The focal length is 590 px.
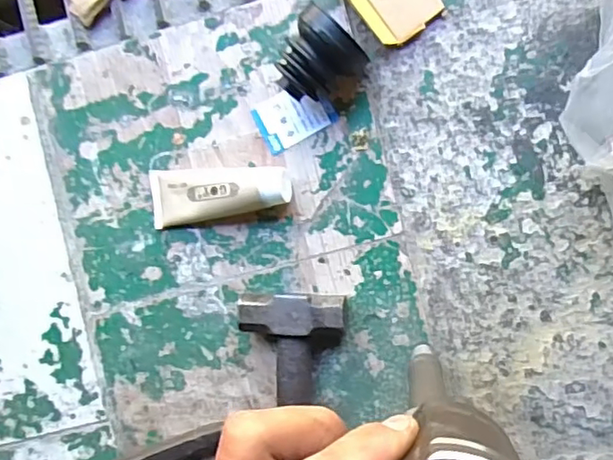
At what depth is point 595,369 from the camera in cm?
58.1

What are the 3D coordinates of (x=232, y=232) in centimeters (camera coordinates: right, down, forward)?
(-7.7, 0.3, 63.7)

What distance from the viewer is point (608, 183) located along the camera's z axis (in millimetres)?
571

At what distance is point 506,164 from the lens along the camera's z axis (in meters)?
0.591

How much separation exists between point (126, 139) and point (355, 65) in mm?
265

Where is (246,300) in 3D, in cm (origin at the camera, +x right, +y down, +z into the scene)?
(-5.9, 7.0, 59.8)

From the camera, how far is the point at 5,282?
68.6cm

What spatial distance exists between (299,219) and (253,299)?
0.096 meters

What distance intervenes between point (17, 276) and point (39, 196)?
0.092 m

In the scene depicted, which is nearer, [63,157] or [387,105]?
[387,105]

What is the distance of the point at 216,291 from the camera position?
0.642 metres

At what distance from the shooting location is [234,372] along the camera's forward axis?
63.5 centimetres

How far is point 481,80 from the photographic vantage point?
59.8cm

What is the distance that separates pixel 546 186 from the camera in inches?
23.10

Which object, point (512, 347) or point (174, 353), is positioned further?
point (174, 353)

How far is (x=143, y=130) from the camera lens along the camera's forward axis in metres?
0.660

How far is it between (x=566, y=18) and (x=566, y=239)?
8.90 inches

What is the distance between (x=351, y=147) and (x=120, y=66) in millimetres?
270

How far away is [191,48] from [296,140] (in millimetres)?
153

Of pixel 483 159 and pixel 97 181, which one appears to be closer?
pixel 483 159

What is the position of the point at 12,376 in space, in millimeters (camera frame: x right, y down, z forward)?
(-322, 162, 681)
